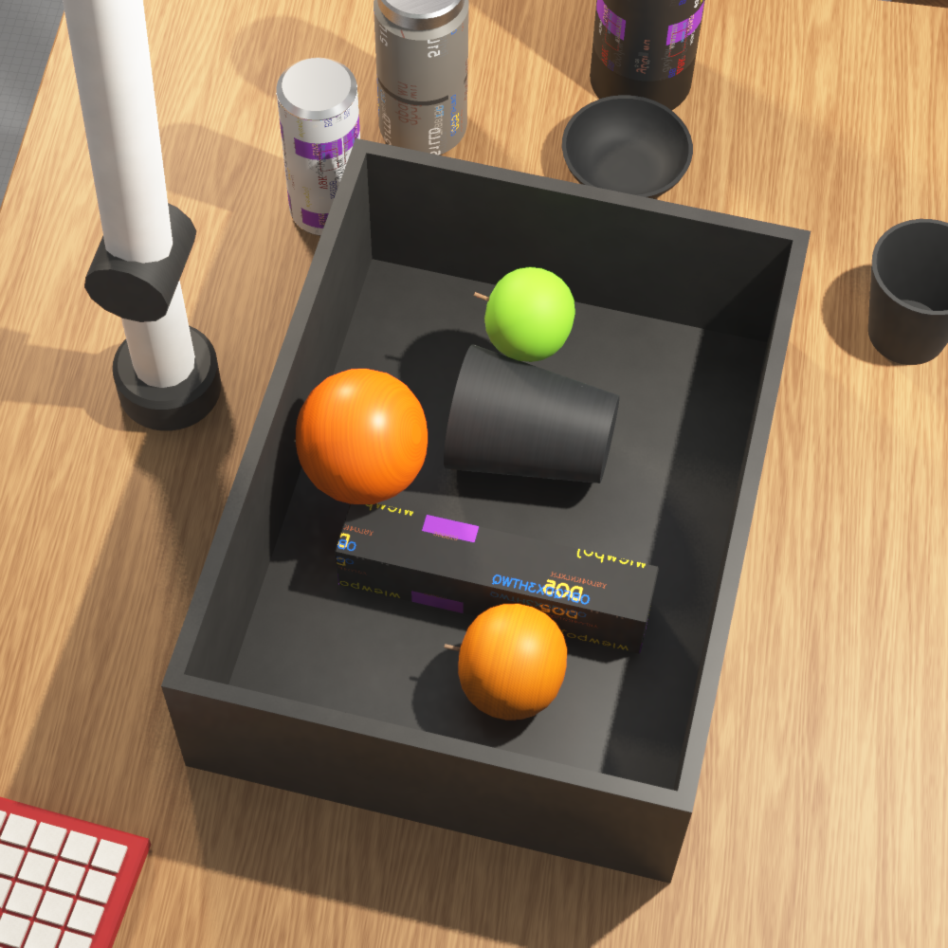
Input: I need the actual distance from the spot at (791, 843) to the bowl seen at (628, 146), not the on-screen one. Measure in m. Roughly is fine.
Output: 0.5 metres
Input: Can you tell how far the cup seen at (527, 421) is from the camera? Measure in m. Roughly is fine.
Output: 1.3 metres
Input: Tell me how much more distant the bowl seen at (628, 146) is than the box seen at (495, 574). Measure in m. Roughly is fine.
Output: 0.2 metres
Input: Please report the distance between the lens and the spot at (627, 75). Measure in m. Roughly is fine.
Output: 1.4 metres
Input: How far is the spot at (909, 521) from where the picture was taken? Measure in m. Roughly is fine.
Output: 1.3 metres
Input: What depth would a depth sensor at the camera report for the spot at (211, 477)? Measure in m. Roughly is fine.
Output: 1.3 metres
